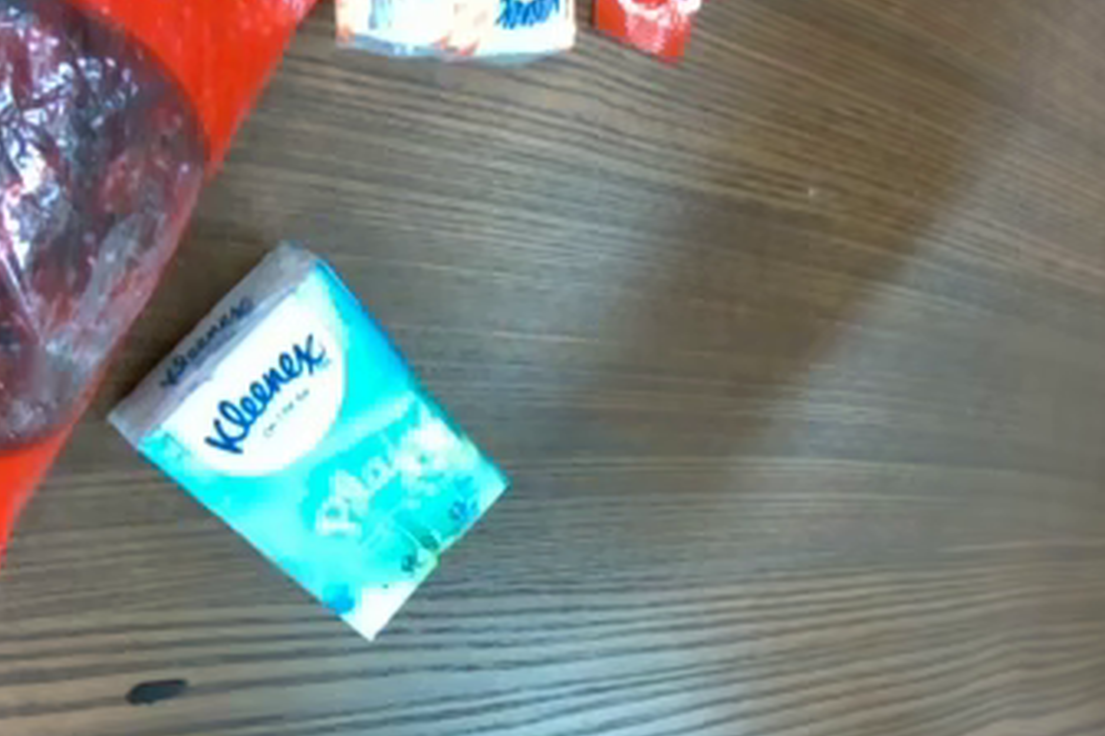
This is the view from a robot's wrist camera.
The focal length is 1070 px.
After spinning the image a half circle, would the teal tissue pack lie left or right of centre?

right

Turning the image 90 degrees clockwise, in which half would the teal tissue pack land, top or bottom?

top

